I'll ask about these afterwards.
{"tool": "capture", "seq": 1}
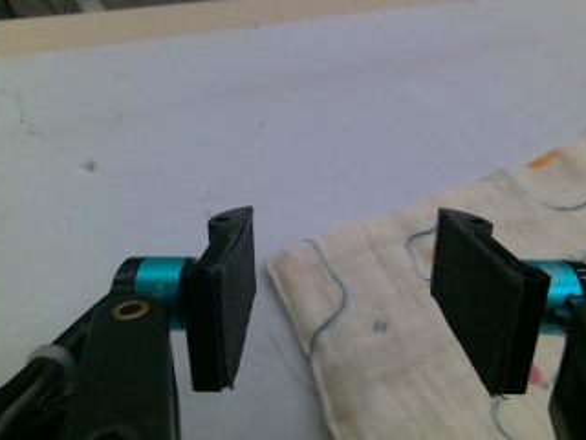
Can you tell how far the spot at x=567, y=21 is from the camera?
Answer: 0.344 m
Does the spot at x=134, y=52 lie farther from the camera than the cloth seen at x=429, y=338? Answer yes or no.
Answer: yes
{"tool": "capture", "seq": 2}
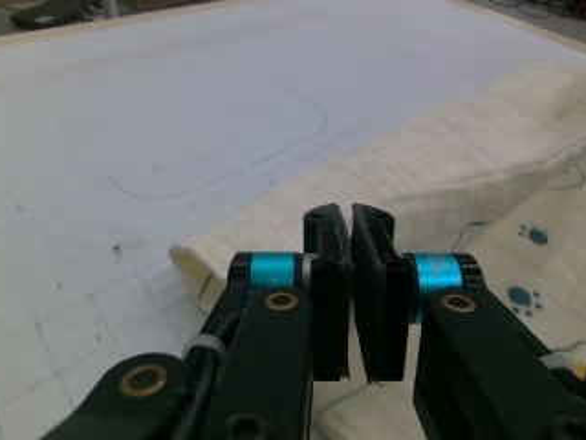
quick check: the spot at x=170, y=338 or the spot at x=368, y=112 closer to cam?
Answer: the spot at x=170, y=338
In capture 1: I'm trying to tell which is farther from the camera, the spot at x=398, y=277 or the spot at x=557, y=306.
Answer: the spot at x=398, y=277
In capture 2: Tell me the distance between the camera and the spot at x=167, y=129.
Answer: 0.252 m
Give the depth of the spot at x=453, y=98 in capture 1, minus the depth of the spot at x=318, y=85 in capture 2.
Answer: -0.060 m
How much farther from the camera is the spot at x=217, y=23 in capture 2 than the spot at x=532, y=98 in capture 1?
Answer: 0.123 m
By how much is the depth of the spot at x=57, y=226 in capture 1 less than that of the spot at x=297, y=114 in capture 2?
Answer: 0.115 m
